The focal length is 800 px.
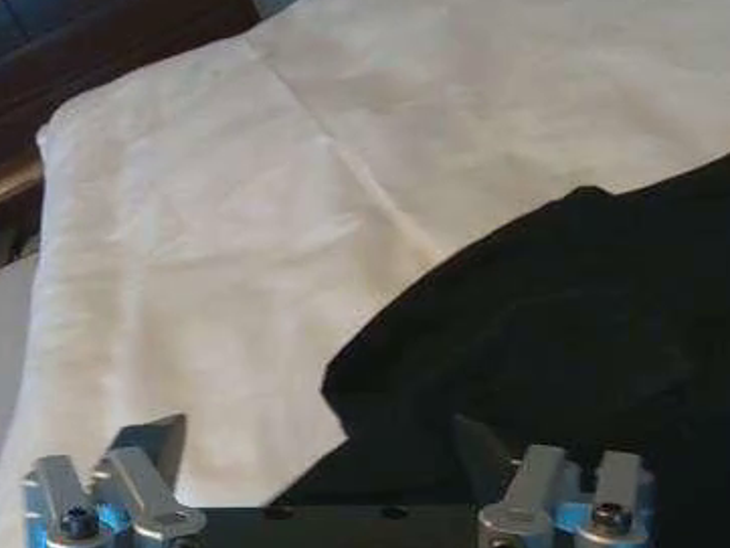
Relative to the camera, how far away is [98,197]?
83.9 cm

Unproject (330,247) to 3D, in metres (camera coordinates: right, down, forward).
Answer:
(-0.022, -0.017, 0.503)

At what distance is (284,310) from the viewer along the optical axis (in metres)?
0.46

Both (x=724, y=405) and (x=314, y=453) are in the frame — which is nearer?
(x=724, y=405)

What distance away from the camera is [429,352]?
14.03 inches

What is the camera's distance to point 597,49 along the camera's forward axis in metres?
0.63

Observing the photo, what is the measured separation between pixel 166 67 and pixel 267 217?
71.8cm

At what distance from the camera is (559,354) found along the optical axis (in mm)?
336

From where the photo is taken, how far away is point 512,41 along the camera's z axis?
720 millimetres

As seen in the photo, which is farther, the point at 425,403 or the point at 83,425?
the point at 83,425

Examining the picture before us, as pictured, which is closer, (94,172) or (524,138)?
(524,138)

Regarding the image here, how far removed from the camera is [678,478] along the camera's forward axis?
26.6 cm

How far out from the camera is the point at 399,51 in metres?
0.82

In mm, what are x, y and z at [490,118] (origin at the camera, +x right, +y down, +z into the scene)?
(91, -114, 595)

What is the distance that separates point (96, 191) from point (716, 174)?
65.4cm

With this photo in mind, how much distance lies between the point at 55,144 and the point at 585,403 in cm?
106.2

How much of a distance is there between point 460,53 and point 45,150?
0.81 meters
